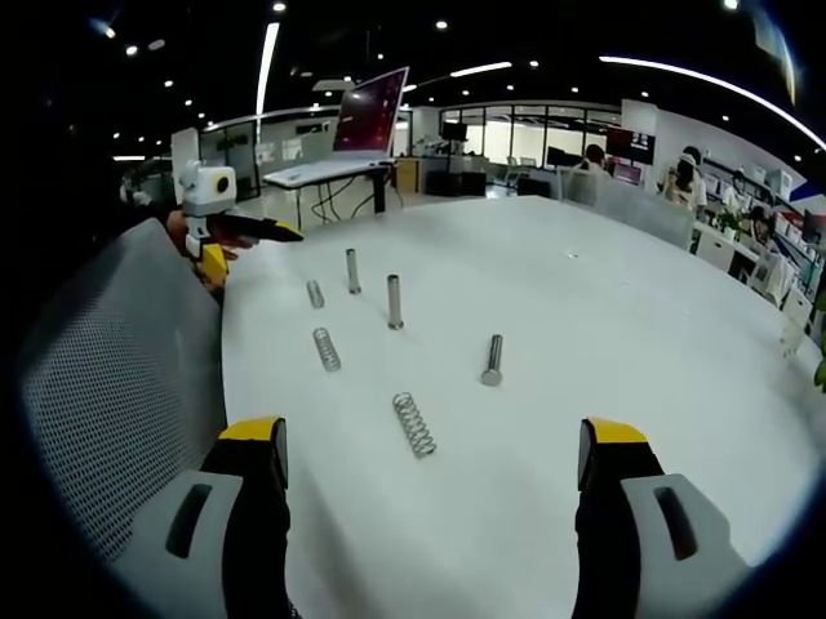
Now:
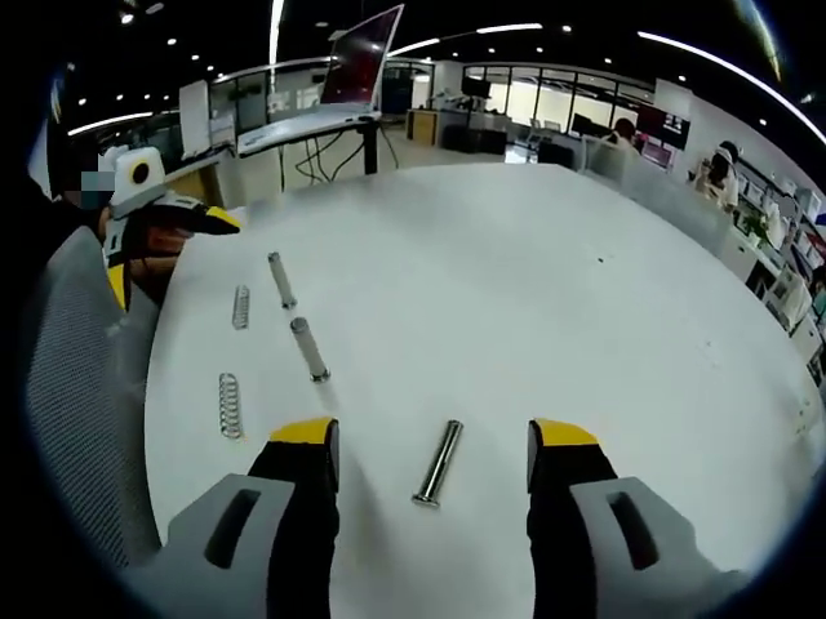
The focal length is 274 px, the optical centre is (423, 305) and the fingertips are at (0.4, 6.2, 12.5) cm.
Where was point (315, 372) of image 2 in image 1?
[393, 321]
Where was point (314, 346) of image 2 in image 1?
[398, 297]
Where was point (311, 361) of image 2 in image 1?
[392, 311]
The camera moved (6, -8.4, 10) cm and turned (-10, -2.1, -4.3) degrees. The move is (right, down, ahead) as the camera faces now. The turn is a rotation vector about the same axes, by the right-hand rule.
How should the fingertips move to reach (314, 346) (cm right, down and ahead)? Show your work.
In image 1: (398, 297)
Lens distortion: small
Corrected for the turn = (398, 297) rotated by (10, 2.1, 4.3) degrees = (410, 247)
Parallax in y = 247 - 346 = -99 px
Pixels from centre = 247 - 305 = -58 px
Depth = (focal length × move down - pixels from centre × move ahead) / parallax = (274 × (-8.4) - (-58) × 10) / (-99) = (-2301.6 - (-580)) / (-99) = -1721.6 / (-99) = 17.4 cm
Right of the camera ≈ -7.4 cm
Down from the camera ≈ 2.8 cm
Offset = (right, down, depth) - fingertips = (-7.4, 2.8, 17.4) - (0.4, 6.2, 12.5) = (-7.8, -3.4, 4.9) cm
Is that point where the fingertips would close? no
